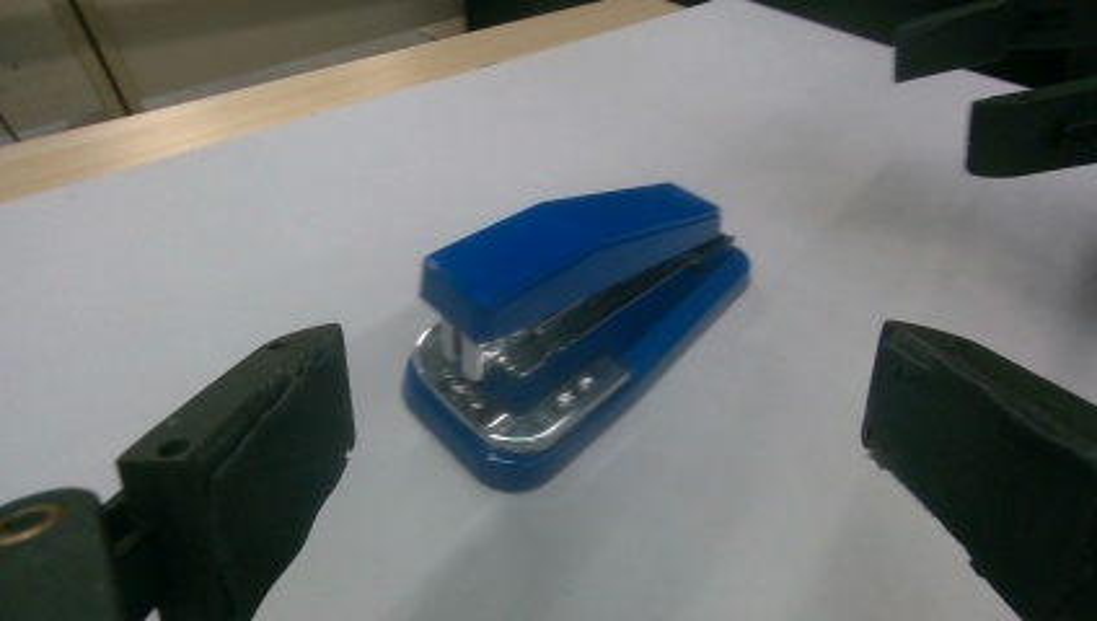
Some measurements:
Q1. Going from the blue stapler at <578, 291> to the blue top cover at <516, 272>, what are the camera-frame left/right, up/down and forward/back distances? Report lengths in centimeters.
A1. 1.5 cm to the left, then 0.4 cm up, then 1.5 cm back

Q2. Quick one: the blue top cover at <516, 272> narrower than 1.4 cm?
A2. no

